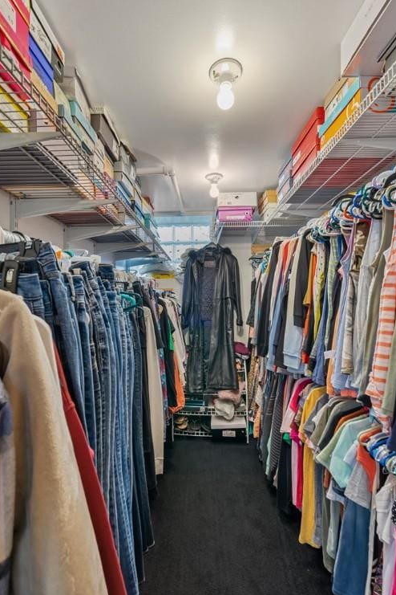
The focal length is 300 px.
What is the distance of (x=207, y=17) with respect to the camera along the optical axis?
3.93 feet

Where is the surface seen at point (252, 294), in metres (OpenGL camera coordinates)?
(0.54, 0.03, -2.88)

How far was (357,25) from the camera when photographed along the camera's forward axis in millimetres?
1128

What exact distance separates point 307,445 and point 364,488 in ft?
1.33

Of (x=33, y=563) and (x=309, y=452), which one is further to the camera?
(x=309, y=452)

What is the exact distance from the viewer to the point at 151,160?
237 cm

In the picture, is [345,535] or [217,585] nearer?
[345,535]

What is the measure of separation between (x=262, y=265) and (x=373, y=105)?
4.87 feet

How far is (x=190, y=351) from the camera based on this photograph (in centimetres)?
307

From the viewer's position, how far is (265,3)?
3.75ft

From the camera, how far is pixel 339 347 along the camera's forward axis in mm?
1074

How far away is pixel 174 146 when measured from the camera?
217 cm

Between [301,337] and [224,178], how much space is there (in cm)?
182

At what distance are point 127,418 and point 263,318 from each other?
122cm

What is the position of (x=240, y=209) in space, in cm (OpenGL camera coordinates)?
(39, 81, -272)

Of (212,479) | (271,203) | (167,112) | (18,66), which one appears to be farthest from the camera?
(271,203)

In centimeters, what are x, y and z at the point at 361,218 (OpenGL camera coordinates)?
(56, 27, -101)

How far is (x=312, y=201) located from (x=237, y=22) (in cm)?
124

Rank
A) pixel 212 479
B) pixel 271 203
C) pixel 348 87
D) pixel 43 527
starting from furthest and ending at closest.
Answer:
pixel 271 203
pixel 212 479
pixel 348 87
pixel 43 527

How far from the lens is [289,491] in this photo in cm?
177

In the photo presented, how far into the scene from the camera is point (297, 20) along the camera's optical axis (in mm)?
1221

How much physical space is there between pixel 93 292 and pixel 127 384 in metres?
0.39

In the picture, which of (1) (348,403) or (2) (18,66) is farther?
(1) (348,403)
